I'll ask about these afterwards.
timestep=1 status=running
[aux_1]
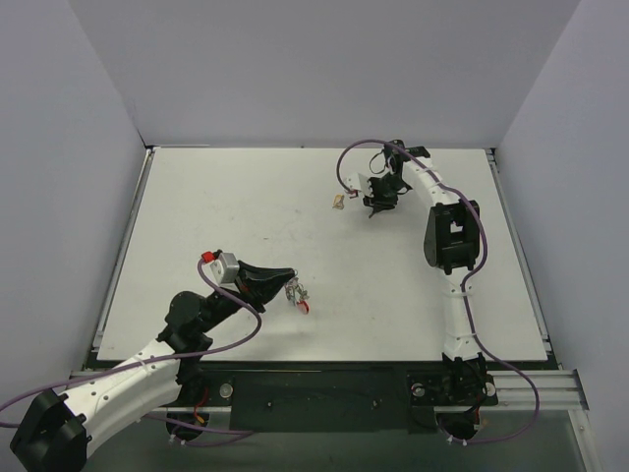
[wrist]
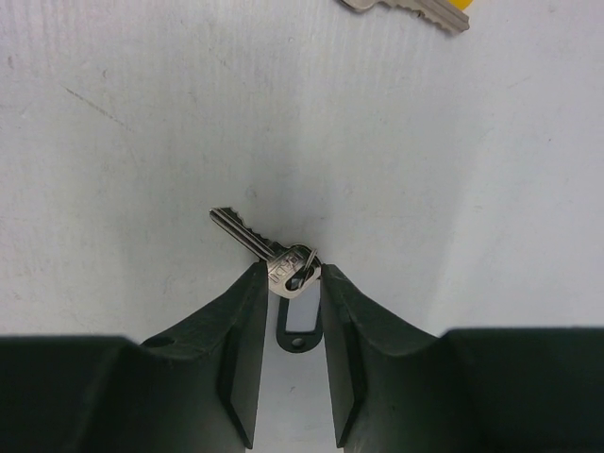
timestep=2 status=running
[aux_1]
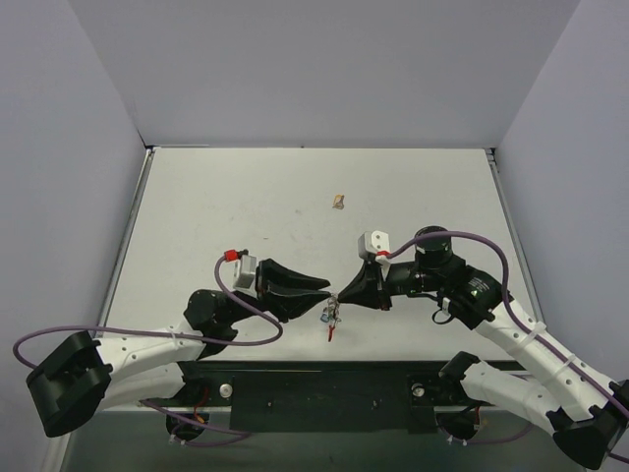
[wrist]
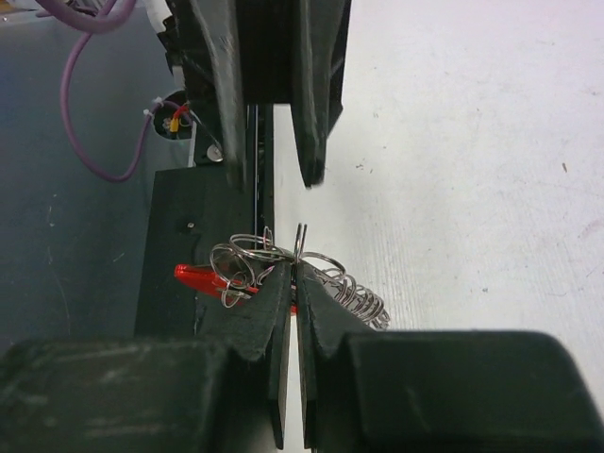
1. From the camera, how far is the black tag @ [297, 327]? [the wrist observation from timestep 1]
0.174 metres.
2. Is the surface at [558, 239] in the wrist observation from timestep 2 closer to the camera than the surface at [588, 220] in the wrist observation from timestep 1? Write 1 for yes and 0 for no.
0
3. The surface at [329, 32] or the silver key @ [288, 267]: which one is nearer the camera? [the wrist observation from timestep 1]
The surface at [329, 32].
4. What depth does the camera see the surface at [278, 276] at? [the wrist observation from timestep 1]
0.149 metres.
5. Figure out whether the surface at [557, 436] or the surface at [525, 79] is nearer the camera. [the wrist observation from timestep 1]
The surface at [557, 436].
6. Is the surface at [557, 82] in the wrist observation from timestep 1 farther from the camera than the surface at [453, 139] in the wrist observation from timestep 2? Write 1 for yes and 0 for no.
0
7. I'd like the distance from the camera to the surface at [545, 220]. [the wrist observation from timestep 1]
0.175 metres.
